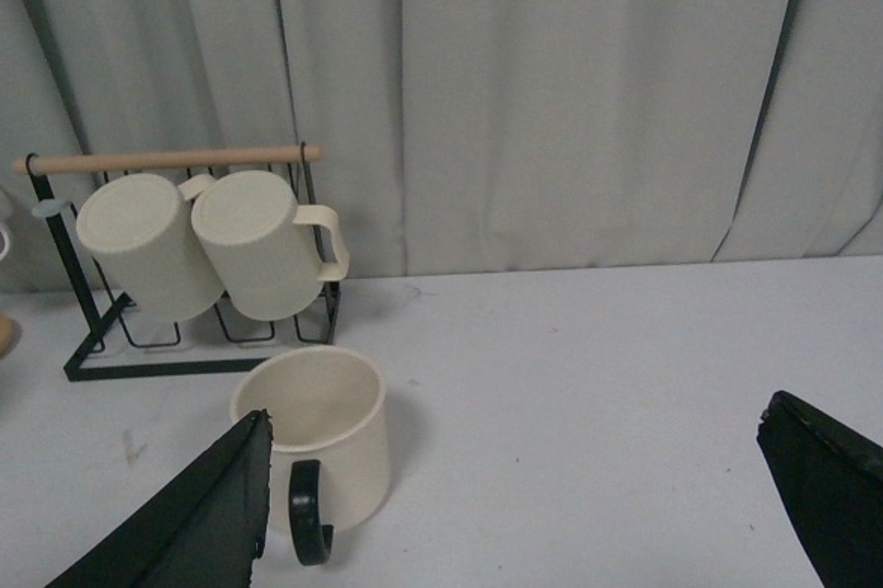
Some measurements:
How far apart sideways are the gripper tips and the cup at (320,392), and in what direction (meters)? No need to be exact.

0.10 m left.

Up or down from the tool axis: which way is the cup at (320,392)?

Down.

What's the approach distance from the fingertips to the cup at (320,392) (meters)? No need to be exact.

0.25 m.

